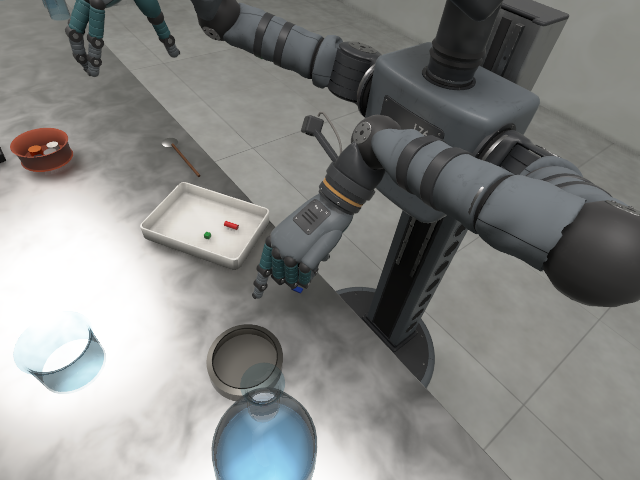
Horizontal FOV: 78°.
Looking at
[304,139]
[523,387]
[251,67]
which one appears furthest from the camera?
[251,67]

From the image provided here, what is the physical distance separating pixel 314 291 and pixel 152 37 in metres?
3.287

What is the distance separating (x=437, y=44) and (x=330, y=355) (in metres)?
0.460

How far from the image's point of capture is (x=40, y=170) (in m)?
0.760

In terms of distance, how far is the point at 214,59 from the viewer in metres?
2.976

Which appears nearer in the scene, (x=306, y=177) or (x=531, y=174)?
(x=531, y=174)

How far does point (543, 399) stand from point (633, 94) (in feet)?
7.111

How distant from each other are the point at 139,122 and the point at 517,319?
5.143ft

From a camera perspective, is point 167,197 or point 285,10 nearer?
point 167,197

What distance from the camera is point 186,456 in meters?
0.462

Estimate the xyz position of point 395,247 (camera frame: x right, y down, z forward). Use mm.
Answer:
(199, 20, 1043)

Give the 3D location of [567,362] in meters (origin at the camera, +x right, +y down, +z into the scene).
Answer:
(0.964, 0.477, 1.543)

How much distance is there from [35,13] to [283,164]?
1.223 meters

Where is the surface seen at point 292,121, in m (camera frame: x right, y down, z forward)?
(-0.174, -0.750, 2.507)

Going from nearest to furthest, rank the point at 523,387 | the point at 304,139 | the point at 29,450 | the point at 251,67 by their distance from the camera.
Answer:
the point at 29,450 → the point at 523,387 → the point at 304,139 → the point at 251,67

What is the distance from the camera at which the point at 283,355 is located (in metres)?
0.555

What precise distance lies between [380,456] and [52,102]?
1.005 meters

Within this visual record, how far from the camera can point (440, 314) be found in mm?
1638

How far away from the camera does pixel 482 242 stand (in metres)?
1.940

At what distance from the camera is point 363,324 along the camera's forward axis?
0.600 meters

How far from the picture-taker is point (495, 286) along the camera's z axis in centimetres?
176.4

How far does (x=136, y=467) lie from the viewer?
450mm
